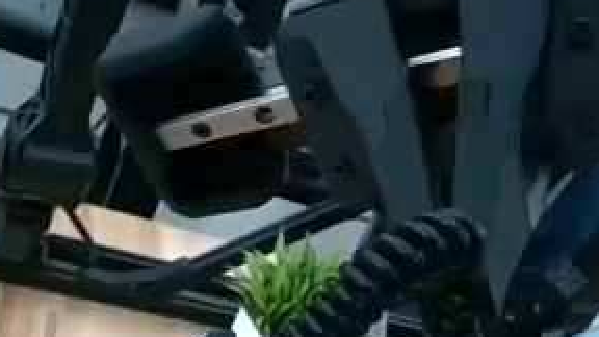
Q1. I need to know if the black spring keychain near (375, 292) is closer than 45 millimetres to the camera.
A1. no

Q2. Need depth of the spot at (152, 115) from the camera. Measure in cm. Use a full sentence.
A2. The spot at (152, 115) sits 19.4 centimetres from the camera.

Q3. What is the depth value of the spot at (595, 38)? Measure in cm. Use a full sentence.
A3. The estimated depth of the spot at (595, 38) from the camera is 15.3 centimetres.

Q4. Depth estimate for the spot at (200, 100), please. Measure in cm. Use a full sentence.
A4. The camera is separated from the spot at (200, 100) by 19.4 centimetres.

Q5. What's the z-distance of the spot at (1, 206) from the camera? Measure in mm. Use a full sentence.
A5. The estimated depth of the spot at (1, 206) from the camera is 595 millimetres.

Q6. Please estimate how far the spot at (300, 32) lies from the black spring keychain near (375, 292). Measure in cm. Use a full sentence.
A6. The estimated distance from the black spring keychain near (375, 292) to the spot at (300, 32) is 7.9 centimetres.

